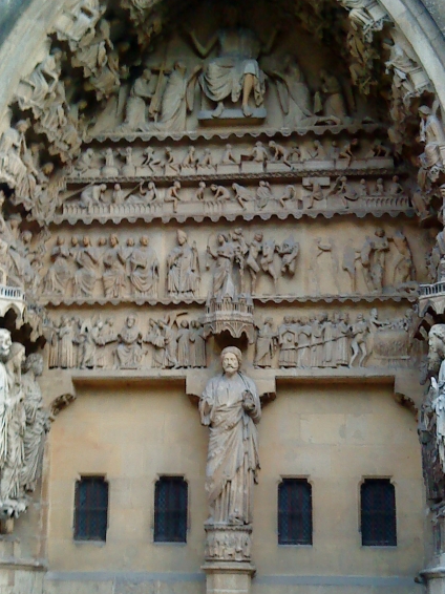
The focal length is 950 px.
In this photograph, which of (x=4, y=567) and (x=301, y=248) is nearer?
(x=4, y=567)

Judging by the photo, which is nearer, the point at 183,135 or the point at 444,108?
the point at 444,108

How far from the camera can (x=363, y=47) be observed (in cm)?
1111

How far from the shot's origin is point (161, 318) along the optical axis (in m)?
11.7

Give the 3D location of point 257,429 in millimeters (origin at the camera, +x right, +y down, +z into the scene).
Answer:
(424, 1596, 11345)

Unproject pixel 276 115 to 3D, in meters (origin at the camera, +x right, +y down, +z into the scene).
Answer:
(0.70, -2.33, 12.57)

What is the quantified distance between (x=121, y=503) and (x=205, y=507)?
103cm

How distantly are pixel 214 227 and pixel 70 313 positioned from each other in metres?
2.10

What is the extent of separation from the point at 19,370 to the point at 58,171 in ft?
9.40

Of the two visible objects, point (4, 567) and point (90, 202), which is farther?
point (90, 202)

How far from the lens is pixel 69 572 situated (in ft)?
36.4

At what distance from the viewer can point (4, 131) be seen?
427 inches

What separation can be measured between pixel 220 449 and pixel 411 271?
3190 mm

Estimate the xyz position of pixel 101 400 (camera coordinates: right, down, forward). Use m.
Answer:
(-1.50, 1.28, 11.64)

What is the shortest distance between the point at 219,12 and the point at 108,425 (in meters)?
5.65

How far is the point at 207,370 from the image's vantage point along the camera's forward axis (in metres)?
11.4

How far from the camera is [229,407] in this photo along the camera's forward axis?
1066 cm

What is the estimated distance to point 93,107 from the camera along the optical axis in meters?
12.4

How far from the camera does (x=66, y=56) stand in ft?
37.0

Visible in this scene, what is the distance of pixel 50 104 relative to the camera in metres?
11.3

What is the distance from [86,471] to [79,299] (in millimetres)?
2118
